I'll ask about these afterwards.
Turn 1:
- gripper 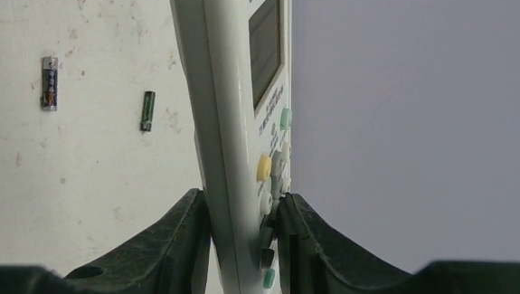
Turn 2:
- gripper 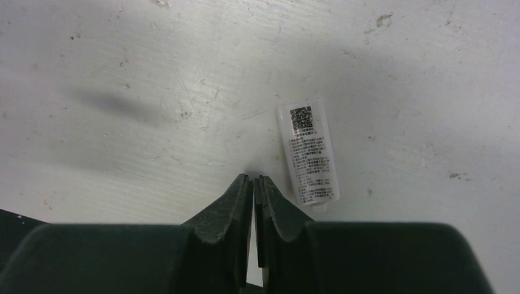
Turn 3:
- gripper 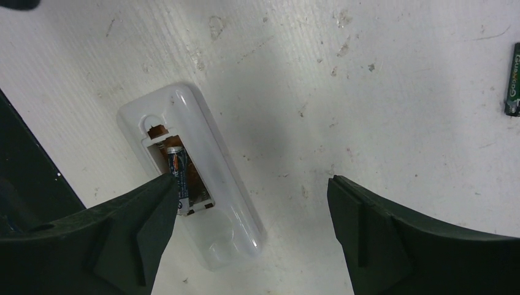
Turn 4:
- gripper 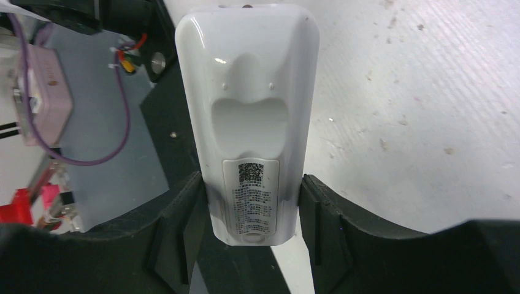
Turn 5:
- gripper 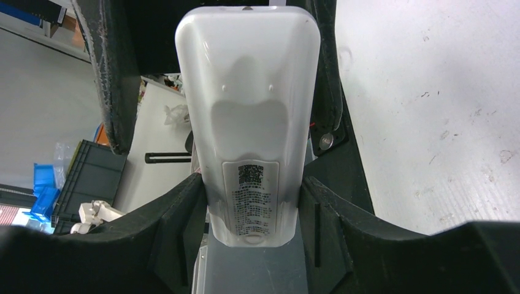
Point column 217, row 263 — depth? 64.7cm
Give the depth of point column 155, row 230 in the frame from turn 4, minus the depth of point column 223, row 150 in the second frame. -7.3cm
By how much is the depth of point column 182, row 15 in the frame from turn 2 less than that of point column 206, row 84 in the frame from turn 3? 4.1cm
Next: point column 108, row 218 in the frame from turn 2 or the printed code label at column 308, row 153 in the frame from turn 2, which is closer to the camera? the printed code label at column 308, row 153 in the frame from turn 2
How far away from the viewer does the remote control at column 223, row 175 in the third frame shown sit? 16.8cm
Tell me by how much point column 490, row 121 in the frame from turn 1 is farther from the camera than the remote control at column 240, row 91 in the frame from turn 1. 56.9cm
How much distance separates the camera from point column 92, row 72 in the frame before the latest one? 53.1cm
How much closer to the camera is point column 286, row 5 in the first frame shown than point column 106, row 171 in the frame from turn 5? 192.3cm
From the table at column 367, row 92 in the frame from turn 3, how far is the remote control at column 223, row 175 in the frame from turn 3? 10.3cm
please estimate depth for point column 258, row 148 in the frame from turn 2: 14.6cm
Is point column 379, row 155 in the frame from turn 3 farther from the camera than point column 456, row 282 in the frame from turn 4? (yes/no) yes
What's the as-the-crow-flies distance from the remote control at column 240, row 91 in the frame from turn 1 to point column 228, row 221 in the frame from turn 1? 4.2cm
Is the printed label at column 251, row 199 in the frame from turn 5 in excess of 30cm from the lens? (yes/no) no
